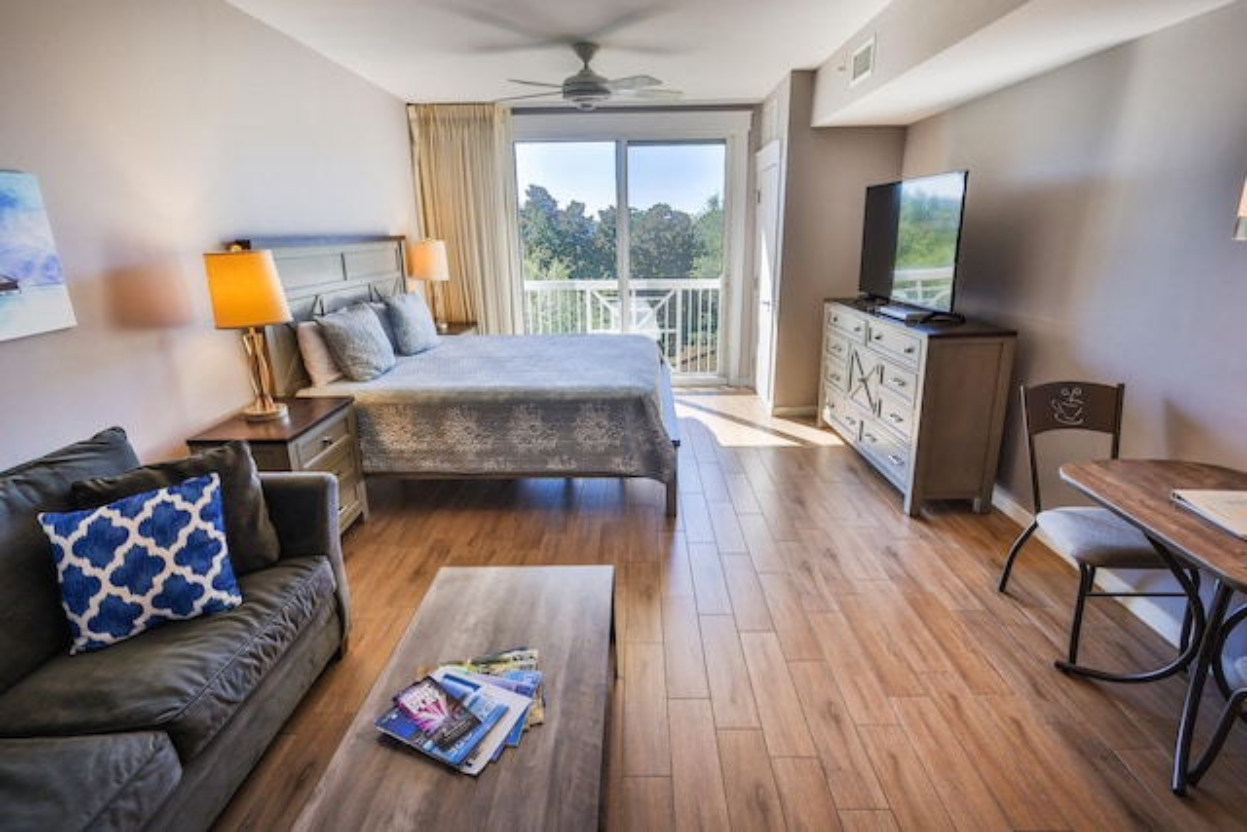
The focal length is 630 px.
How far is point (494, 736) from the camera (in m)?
1.404
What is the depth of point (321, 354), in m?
3.406
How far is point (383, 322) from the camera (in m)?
4.301
